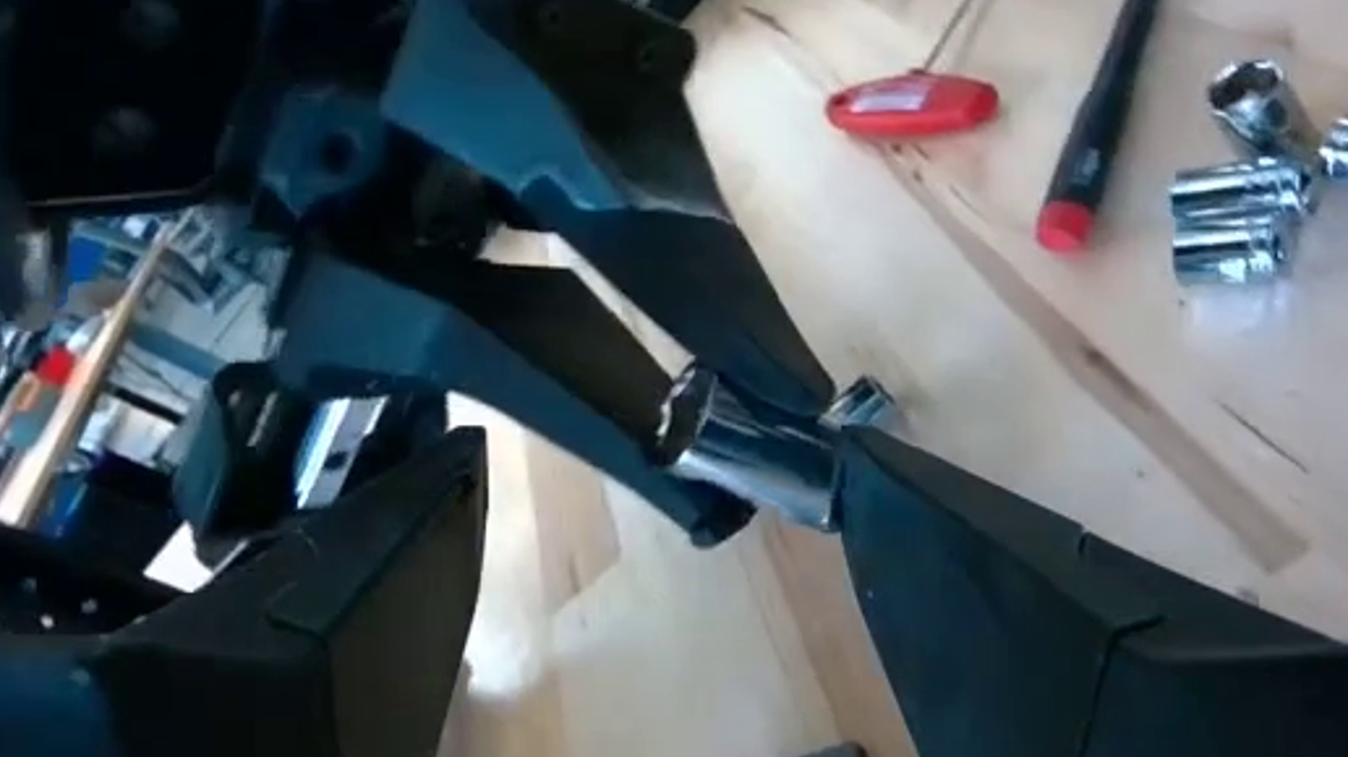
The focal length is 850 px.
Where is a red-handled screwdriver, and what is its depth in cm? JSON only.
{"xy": [923, 103], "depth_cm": 30.9}
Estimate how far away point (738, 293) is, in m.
0.119
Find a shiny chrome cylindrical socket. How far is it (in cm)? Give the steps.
Pixel: (1260, 116)
Edges: (1230, 64), (1286, 158)
Apparent span = sqrt((1286 - 1230)^2 + (158 - 64)^2) = 109 px
Real span: about 2.7 cm
Distance = focal length * real span / apparent span = 850 * 2.7 / 109 = 21.1 cm
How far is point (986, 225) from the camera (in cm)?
27.8
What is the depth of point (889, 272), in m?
0.300
